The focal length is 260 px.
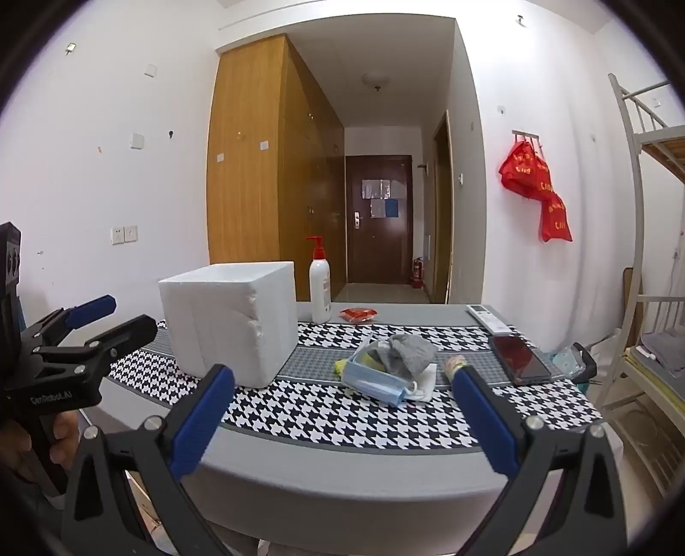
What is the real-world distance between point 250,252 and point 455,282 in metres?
1.59

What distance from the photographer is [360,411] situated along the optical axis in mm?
308

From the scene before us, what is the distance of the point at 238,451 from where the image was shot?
0.763 feet

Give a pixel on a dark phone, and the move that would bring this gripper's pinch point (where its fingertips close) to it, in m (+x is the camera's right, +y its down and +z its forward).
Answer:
(518, 359), offset (0.298, 0.081, 0.234)

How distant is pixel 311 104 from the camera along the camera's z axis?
201.9 cm

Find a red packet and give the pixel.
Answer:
(358, 315)

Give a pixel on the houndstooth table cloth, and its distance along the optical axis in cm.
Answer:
(334, 411), 30.9 cm

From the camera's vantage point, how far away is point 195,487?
214 millimetres

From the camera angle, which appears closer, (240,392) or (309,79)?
(240,392)

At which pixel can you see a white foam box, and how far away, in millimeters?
[231,321], 328 millimeters

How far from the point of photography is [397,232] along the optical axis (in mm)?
3920

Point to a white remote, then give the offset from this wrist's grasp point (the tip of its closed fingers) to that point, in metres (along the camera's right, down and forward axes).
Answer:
[488,319], offset (0.334, 0.029, 0.407)

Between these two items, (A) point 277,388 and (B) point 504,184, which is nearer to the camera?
(A) point 277,388

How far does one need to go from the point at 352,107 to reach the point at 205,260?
272.6 centimetres

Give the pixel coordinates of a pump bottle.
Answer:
[320, 287]

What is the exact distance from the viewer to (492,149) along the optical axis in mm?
1160

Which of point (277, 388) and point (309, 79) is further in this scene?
point (309, 79)

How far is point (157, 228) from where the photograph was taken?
3.997 ft

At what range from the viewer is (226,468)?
205mm

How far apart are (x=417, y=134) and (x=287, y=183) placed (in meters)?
2.90

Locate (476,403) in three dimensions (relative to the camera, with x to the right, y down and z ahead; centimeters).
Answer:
(5.1, 4.3, 8.4)

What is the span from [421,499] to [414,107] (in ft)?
12.08

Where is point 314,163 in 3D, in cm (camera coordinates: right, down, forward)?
(-26.9, -122.4, 229.2)
